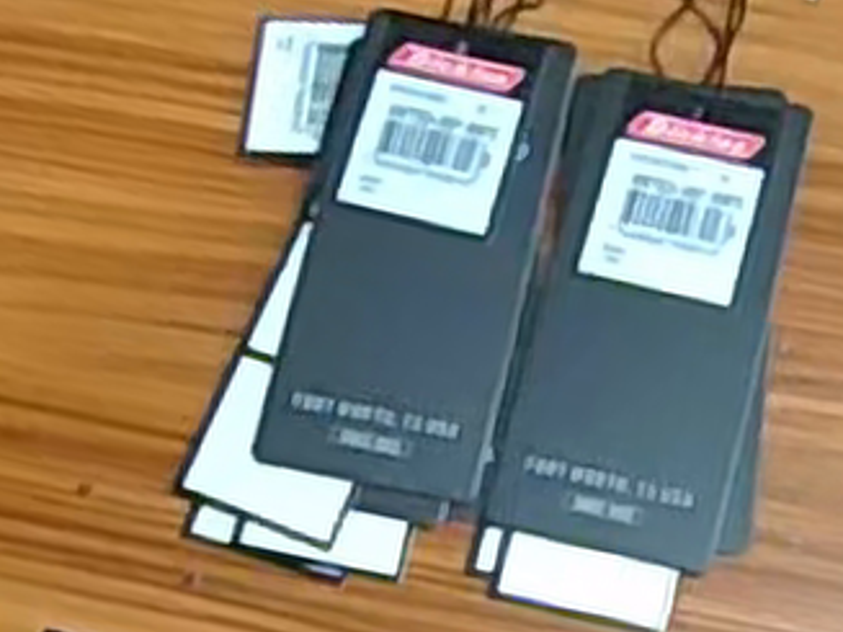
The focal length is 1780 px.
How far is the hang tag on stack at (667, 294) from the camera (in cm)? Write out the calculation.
Endpoints: (683, 82), (609, 556)
Real size ≈ 10.4 cm
Size in the image = sqrt((683 - 609)^2 + (556 - 82)^2) = 480 px
Depth = focal length * real size / size in the image = 1780 * 10.4 / 480 = 38.6 cm
